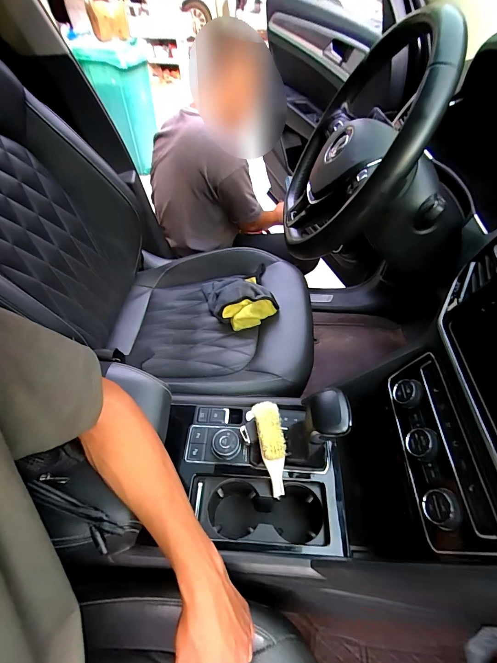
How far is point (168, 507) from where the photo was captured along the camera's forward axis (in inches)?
14.81

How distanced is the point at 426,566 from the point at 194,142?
98.9cm

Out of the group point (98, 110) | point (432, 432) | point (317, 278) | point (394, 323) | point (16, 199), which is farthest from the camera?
point (317, 278)

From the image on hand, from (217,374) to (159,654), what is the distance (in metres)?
0.450

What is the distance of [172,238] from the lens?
112.1 centimetres

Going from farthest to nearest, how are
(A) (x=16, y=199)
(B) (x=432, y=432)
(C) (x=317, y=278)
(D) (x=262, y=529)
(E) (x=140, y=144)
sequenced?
(E) (x=140, y=144) > (C) (x=317, y=278) > (A) (x=16, y=199) > (D) (x=262, y=529) > (B) (x=432, y=432)

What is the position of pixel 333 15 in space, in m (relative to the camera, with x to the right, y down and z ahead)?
(0.199, -0.737, 0.754)

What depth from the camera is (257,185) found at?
72.32 inches

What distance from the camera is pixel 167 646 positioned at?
0.446 m

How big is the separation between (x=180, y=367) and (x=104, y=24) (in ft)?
6.060

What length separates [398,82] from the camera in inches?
41.14

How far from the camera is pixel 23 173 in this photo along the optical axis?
0.628m

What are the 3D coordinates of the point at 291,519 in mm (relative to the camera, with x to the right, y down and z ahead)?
(75, 324, 558)

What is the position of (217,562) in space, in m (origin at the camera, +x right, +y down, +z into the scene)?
(-0.036, 0.269, 0.377)

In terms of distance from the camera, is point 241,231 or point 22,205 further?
point 241,231

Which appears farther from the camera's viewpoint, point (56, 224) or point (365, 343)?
point (365, 343)

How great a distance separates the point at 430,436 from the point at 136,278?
0.835m

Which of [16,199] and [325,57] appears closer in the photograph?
[16,199]

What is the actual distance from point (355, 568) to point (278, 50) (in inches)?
58.32

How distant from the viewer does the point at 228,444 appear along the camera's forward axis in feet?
1.755

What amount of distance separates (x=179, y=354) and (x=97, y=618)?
0.485 m

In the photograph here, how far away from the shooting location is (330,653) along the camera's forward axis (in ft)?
2.141

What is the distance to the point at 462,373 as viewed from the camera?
37.9 cm
